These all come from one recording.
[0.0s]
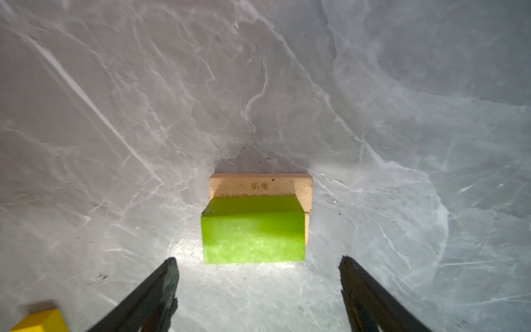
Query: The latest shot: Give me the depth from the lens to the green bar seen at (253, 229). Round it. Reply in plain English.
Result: Close to 11cm.
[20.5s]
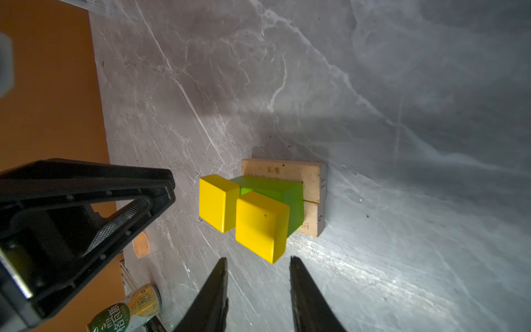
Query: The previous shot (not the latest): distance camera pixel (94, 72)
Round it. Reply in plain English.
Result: Roughly 14cm from the viewpoint.
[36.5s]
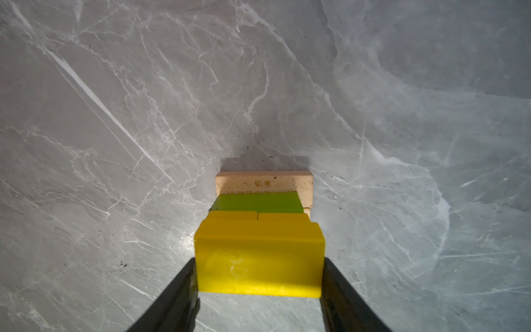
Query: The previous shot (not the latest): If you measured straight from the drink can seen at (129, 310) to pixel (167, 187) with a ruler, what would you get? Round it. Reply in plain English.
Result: ~41cm
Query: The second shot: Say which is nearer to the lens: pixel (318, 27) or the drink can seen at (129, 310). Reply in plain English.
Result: I'd say pixel (318, 27).
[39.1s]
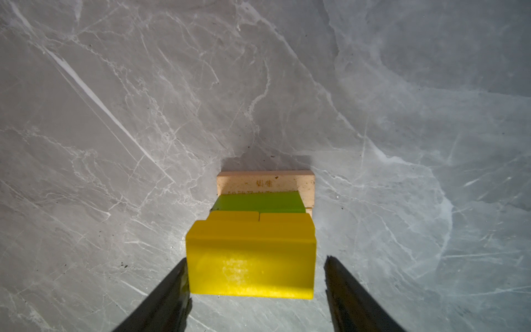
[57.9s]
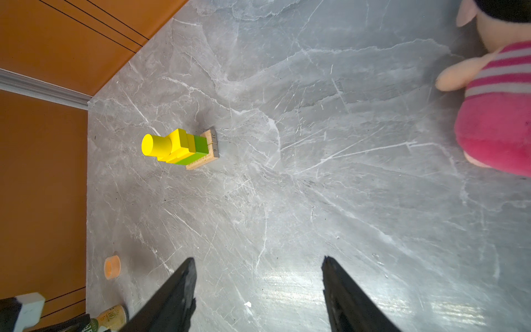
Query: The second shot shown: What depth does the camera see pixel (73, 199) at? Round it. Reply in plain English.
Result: Estimated at 9cm.
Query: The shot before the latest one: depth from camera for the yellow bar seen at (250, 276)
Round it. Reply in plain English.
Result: It's roughly 9cm from the lens.
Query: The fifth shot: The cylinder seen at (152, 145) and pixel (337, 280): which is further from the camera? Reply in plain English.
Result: I'd go with the cylinder seen at (152, 145).
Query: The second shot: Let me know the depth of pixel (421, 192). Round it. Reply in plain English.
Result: Roughly 11cm from the viewpoint.
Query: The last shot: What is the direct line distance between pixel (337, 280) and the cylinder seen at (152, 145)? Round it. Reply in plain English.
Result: ~27cm
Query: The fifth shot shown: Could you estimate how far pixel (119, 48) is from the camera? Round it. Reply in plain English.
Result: It's about 55cm away.
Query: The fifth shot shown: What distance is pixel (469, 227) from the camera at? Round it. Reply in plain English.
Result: 17cm or so.
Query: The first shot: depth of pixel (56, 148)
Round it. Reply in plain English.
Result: It's 14cm away.
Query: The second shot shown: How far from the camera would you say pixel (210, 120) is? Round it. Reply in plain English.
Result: 22cm.
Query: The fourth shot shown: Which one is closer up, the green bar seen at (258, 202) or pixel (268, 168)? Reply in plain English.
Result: That's the green bar seen at (258, 202).
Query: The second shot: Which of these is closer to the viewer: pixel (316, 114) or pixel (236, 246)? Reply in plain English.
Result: Pixel (316, 114) is in front.
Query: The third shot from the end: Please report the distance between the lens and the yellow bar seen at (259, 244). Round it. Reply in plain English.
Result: Its depth is about 9cm.
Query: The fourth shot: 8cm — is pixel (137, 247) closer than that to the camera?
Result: no
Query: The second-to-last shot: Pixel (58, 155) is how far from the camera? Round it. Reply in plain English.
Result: Depth: 16cm.
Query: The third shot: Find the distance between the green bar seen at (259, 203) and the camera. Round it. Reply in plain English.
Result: Close to 13cm.
